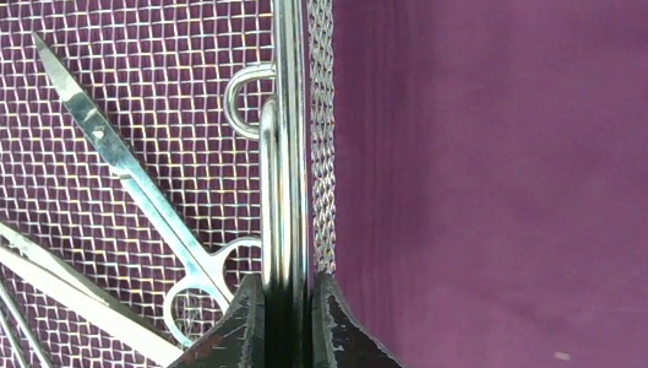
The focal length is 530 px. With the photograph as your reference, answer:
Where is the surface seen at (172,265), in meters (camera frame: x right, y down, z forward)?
(-0.056, 0.030, 0.191)

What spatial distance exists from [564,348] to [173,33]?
17.2 centimetres

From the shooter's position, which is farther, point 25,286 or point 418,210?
point 25,286

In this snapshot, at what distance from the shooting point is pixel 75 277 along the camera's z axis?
0.20m

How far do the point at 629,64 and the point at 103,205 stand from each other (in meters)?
0.18

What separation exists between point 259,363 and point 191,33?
0.440 ft

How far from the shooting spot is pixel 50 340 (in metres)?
0.20

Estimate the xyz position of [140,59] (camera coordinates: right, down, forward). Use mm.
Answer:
(-65, -44, 188)

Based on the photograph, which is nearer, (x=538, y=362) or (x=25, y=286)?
(x=538, y=362)

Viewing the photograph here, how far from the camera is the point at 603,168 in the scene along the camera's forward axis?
16.8 cm

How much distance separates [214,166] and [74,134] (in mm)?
56

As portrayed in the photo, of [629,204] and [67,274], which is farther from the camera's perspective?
[67,274]

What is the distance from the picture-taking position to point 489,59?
0.17 m

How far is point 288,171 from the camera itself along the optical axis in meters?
0.12

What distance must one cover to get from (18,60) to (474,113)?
0.17 meters

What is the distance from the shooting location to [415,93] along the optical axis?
176mm

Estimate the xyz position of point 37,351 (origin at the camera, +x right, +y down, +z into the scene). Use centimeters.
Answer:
(-11.3, 6.6, 20.2)

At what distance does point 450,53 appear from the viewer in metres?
0.17

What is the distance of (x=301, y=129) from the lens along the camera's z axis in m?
0.12

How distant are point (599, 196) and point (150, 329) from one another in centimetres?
16.1

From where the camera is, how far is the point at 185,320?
0.19 meters
